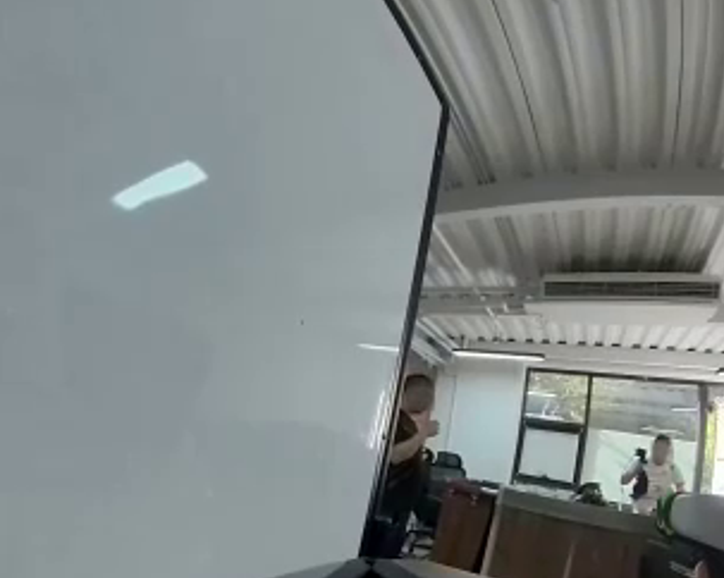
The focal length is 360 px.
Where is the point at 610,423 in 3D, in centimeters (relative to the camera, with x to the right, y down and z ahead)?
(319.2, 158.7, 380.0)

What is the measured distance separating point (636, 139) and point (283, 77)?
7.219 feet

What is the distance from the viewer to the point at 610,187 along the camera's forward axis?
188.8cm

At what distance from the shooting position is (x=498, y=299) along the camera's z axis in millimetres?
3416

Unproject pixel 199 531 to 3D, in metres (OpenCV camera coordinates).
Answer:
(-0.103, 0.142, 0.178)

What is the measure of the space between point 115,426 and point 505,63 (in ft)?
6.563

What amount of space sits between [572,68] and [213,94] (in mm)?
1898

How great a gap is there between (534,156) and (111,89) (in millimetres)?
2308

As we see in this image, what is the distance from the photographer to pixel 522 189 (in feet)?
7.190

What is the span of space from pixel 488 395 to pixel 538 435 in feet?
2.780

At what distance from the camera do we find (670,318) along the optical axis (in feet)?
7.978

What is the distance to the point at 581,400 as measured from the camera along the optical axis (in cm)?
394.1

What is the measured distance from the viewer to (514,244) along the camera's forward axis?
2.881 metres

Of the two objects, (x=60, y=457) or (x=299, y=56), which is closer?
(x=60, y=457)

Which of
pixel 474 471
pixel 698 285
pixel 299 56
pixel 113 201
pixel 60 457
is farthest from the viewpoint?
pixel 474 471

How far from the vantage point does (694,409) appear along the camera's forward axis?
336.6cm

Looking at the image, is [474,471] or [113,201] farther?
[474,471]

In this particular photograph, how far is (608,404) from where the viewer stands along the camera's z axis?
3892 millimetres

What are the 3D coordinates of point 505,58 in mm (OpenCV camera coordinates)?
(641, -1110, 1565)

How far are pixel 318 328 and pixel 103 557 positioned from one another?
21.2 cm

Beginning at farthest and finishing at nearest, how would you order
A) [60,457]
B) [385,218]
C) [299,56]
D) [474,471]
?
[474,471], [385,218], [299,56], [60,457]

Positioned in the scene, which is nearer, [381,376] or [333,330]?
[333,330]

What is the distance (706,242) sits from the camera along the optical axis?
2068mm
